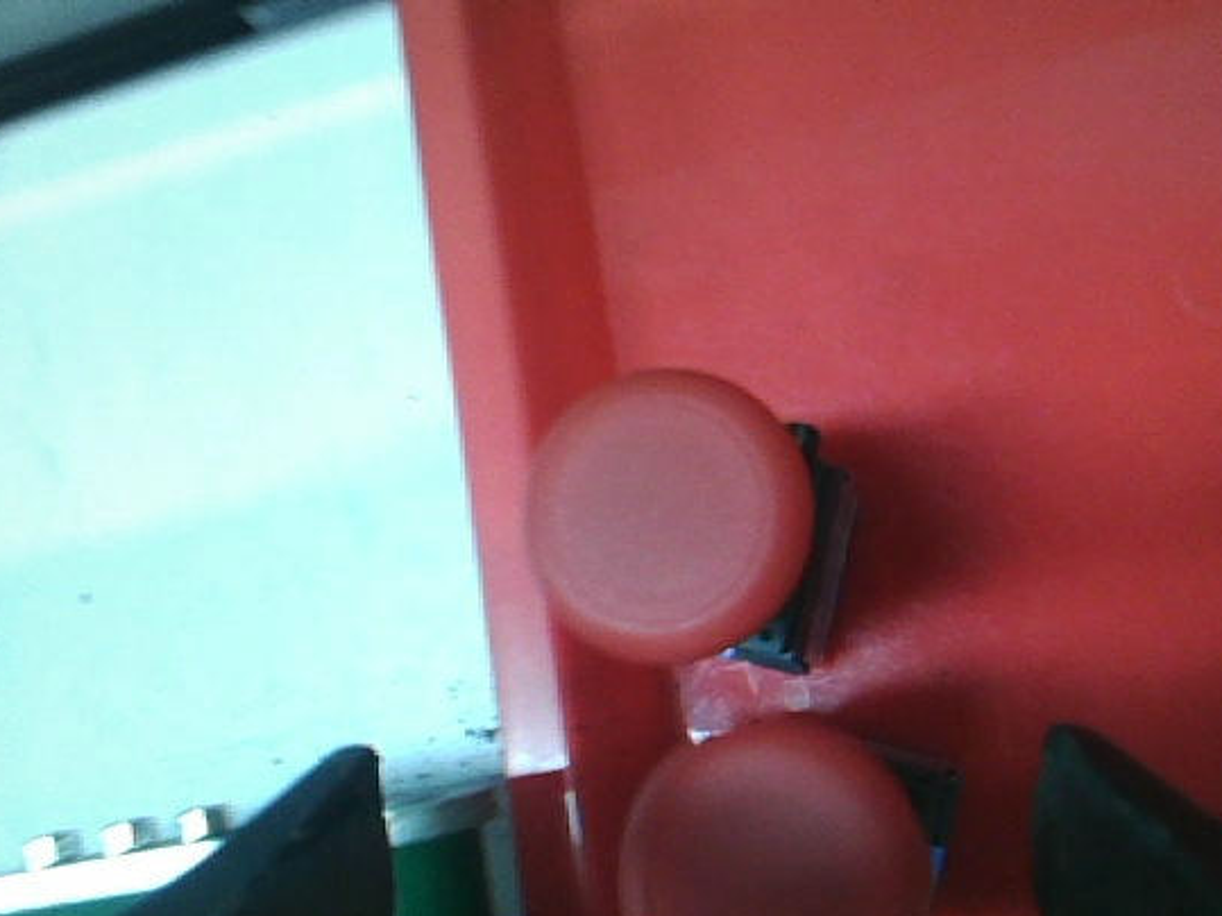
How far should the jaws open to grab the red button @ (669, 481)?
0.037 m.

